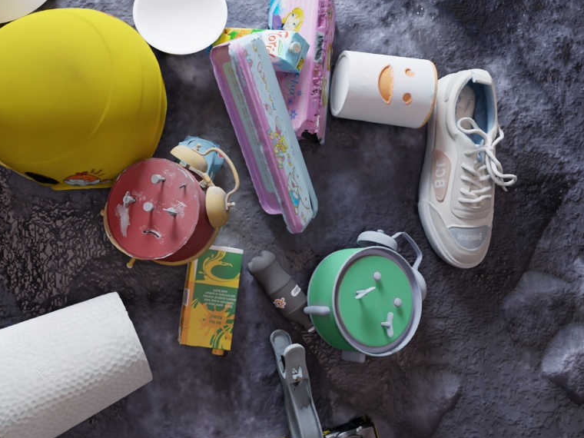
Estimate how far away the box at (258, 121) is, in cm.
77.7
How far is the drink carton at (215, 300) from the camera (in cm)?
82.1
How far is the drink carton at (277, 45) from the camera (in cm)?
81.8
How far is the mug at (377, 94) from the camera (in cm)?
84.6
